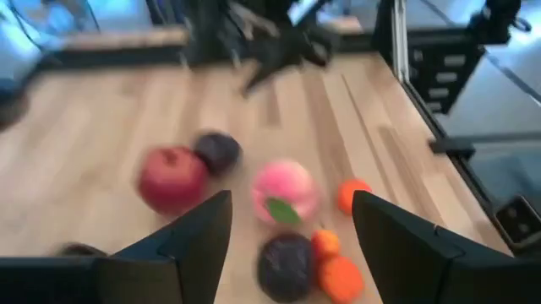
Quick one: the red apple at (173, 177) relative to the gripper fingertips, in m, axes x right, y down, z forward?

[-0.115, 0.005, 0.182]

